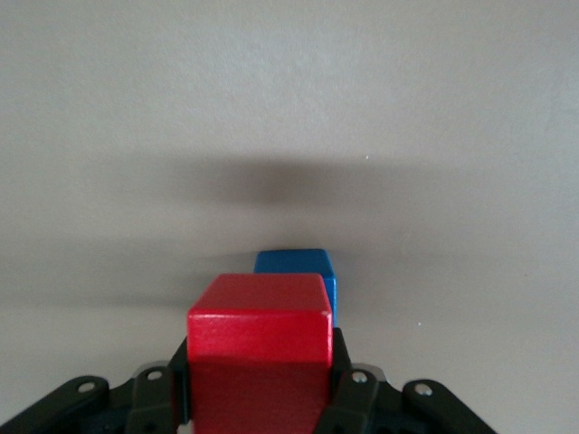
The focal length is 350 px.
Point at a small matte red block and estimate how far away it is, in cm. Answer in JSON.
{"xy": [260, 327], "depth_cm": 12.4}
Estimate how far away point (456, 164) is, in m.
0.235
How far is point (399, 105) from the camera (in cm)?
22.4
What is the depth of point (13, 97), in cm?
21.8
